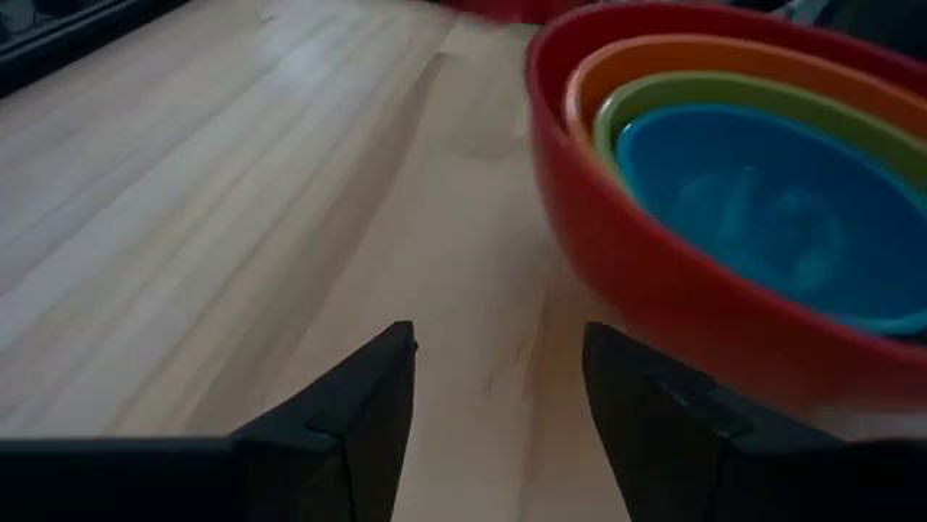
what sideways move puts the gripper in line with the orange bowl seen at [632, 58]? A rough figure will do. right: 3 in
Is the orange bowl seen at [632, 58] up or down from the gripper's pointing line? up
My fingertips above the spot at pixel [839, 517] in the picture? yes
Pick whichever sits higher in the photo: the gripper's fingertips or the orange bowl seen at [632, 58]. the orange bowl seen at [632, 58]
